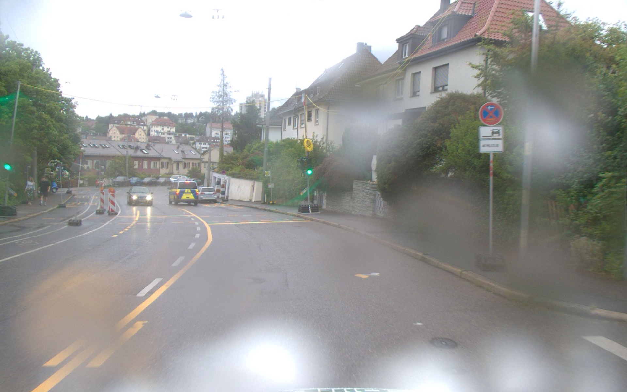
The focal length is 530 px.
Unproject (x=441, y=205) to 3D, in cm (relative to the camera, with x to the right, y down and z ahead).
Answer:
(408, 41, 1751)

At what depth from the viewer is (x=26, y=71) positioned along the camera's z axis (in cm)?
3792

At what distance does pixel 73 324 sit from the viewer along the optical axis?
6052mm

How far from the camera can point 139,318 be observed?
632cm

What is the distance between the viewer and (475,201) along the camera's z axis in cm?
1577

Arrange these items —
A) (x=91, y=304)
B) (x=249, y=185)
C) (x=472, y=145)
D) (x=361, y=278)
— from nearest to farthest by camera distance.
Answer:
(x=91, y=304)
(x=361, y=278)
(x=472, y=145)
(x=249, y=185)

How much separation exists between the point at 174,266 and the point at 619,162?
885 centimetres

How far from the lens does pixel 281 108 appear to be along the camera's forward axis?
248 ft

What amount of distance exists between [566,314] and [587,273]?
9.51ft

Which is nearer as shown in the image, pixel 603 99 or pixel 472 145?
pixel 603 99

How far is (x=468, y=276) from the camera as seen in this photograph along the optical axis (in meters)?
9.08

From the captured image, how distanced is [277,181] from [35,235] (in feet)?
78.9

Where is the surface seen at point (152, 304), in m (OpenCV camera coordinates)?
(-2.21, 1.42, 7.04)

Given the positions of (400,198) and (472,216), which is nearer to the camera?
(472,216)

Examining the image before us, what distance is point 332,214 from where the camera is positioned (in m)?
27.4

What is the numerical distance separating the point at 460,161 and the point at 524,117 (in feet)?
8.20

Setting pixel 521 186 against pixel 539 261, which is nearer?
pixel 539 261

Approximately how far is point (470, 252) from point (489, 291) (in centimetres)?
387

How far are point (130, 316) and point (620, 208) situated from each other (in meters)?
8.19

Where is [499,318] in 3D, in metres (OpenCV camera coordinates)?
(2.15, 1.43, 6.28)

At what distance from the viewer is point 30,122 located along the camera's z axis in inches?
1506

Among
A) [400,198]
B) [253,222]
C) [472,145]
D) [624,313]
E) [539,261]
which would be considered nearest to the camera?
[624,313]

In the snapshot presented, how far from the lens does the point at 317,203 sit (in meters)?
33.4
